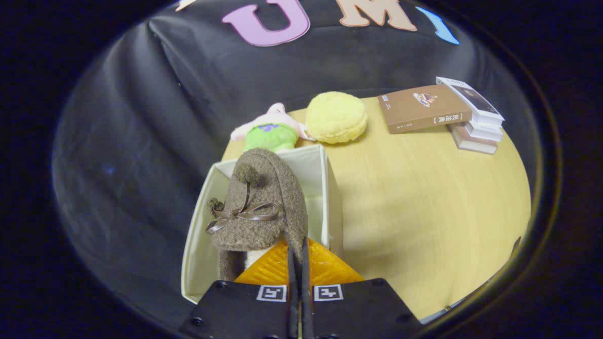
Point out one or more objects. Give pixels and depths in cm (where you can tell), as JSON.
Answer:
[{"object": "brown book", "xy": [423, 108], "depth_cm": 32.8}, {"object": "white fabric storage box", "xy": [321, 175]}, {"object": "yellow round cushion", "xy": [336, 117], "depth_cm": 36.0}, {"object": "brown fuzzy shoe", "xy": [263, 206]}]

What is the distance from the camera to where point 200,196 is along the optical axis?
0.770ft

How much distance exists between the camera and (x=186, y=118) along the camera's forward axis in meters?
0.539

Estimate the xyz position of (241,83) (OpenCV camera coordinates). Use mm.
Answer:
(-244, -413, 572)

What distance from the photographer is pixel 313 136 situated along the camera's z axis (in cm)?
40.3

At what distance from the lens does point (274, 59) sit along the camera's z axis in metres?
0.502

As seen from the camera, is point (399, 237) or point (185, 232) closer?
point (399, 237)

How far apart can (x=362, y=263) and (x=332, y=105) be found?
0.403 metres

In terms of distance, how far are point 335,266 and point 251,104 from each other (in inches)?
28.75

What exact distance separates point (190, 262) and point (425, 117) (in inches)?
23.02

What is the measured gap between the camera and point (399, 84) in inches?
20.89

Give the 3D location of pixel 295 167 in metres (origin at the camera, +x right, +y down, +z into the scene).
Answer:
(-0.009, -0.003, 0.250)

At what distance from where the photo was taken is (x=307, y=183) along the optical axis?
284 mm

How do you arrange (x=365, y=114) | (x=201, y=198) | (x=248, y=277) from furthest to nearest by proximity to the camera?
(x=365, y=114)
(x=201, y=198)
(x=248, y=277)

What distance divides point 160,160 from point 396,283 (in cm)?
82.5

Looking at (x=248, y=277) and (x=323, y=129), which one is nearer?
(x=248, y=277)

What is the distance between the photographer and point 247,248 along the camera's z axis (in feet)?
0.365

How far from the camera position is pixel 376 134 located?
407mm
